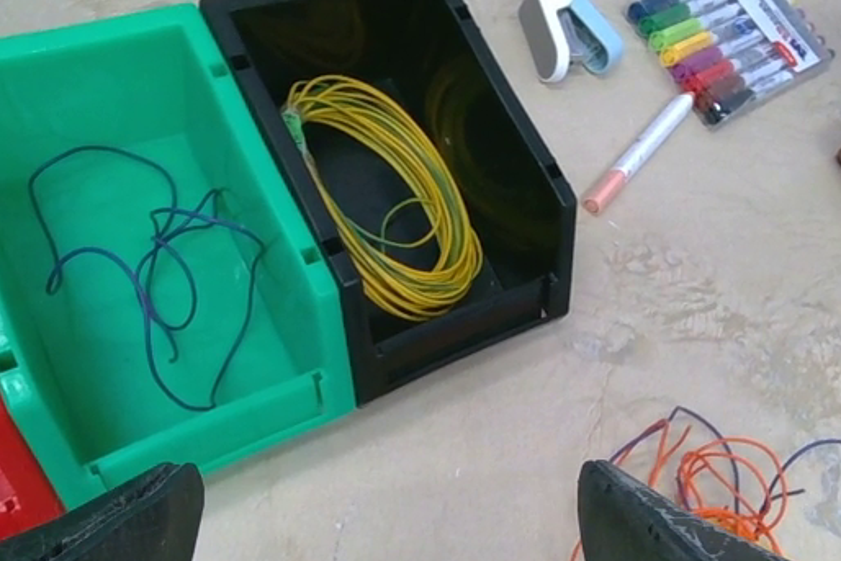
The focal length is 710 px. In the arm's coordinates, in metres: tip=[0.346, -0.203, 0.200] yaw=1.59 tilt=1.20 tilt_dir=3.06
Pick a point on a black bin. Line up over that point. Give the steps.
Black bin: pixel (375, 25)
Where the gripper would land: (291, 555)
Error right in the image ≈ 0.017 m
Error up in the image ≈ 0.251 m
Image right, in the arm's axes = (cos(yaw), sin(yaw)) = (cos(1.59), sin(1.59)) = (-0.019, 1.000)
Image up, in the arm's axes = (-sin(yaw), cos(yaw)) = (-1.000, -0.019)
Move = error right · image right + error up · image up = 0.017 · (-0.019, 1.000) + 0.251 · (-1.000, -0.019) = (-0.251, 0.012) m
Goal = tip + move = (0.346, -0.203) + (-0.251, 0.012) = (0.095, -0.191) m
Distance to move = √((-0.251)² + 0.012²) = 0.251 m
Lined up before the move (within 0.02 m)? 0.251 ≥ 0.02, so no
